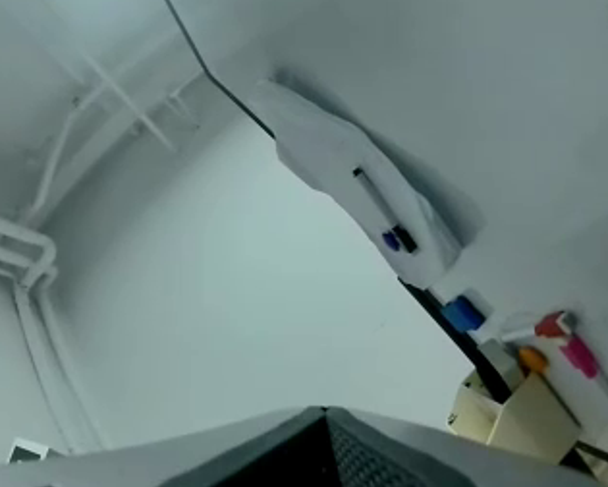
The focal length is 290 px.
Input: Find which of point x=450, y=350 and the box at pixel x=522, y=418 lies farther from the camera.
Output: point x=450, y=350
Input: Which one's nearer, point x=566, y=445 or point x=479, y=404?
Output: point x=566, y=445
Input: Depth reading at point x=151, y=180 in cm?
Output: ~210.7 centimetres
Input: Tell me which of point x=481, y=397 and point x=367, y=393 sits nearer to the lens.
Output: point x=481, y=397
